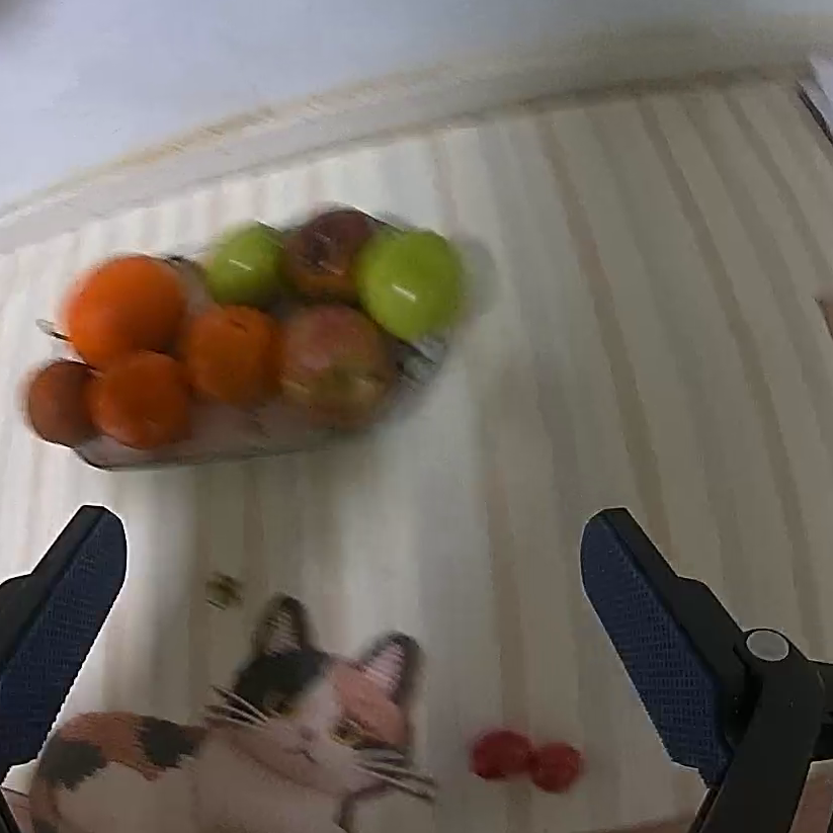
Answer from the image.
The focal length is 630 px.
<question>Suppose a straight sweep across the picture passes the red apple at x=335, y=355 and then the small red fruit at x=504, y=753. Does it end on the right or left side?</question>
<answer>right</answer>
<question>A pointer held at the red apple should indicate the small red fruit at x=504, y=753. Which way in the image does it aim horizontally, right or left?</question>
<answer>right</answer>
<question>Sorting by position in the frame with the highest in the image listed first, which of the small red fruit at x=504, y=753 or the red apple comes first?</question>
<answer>the red apple</answer>
